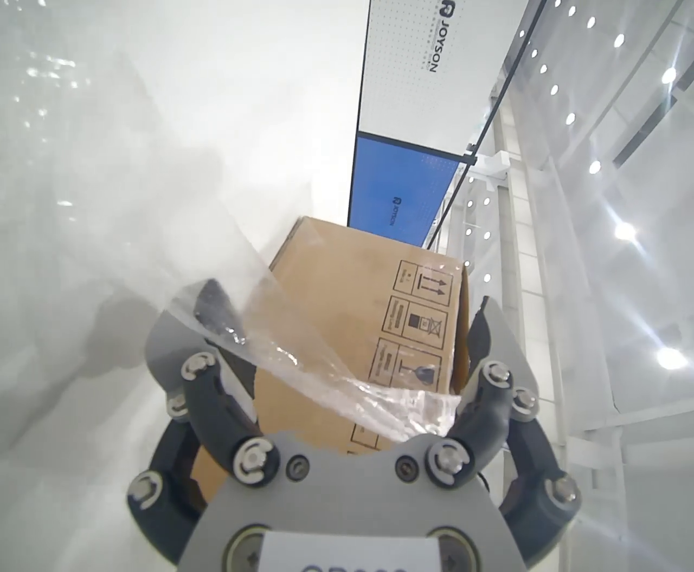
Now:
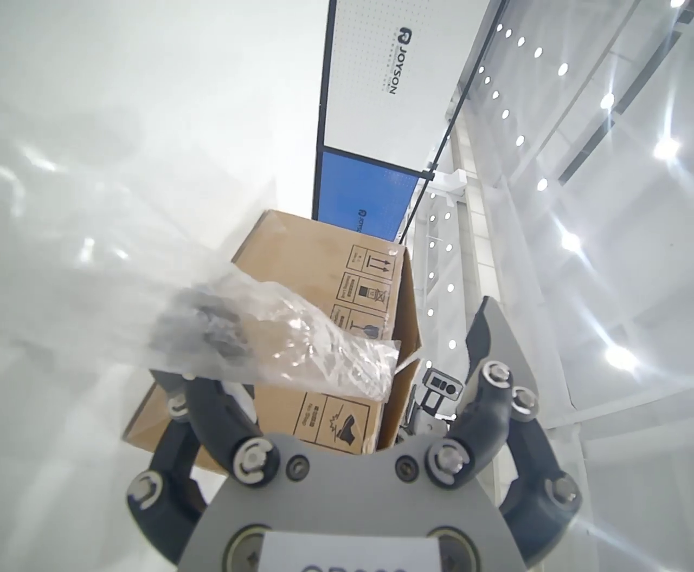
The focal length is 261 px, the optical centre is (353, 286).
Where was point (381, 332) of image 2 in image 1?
[436, 378]
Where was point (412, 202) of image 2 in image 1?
[451, 188]
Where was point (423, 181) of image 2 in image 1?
[463, 165]
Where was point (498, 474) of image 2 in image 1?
hidden
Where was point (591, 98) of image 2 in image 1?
[651, 73]
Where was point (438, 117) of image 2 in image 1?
[483, 97]
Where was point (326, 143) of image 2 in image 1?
[361, 128]
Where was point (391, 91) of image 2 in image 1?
[432, 69]
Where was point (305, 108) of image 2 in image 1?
[344, 94]
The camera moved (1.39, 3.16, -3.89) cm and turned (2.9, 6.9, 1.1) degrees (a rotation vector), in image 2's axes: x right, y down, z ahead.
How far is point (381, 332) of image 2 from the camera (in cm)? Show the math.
Match in image 1: (436, 378)
Lens distortion: small
Corrected for the turn = (436, 378) rotated by (-2.9, -6.9, -1.1) degrees = (406, 389)
Shift in y = 389 - 332 = 57 px
Pixels from centre = 389 - 286 = 103 px
Depth = (focal length · move down - pixels from centre · move ahead) / shift = (261 · 3.16 - 103 · (-3.89)) / 57 = (824.76 - (-400.67)) / 57 = 1225.43 / 57 = 21.5 cm
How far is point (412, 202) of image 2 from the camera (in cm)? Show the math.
Match in image 1: (451, 188)
Lens distortion: small
Corrected for the turn = (451, 188) rotated by (-2.9, -6.9, -1.1) degrees = (414, 205)
Shift in y = 205 - 202 = 3 px, too small to triangulate
Depth ≈ 271.6 cm
